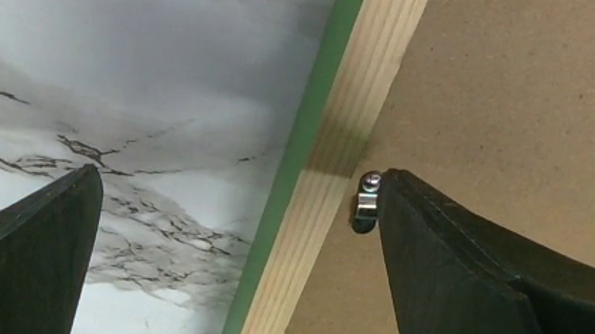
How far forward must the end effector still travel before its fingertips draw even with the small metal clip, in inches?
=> 0.5 inches
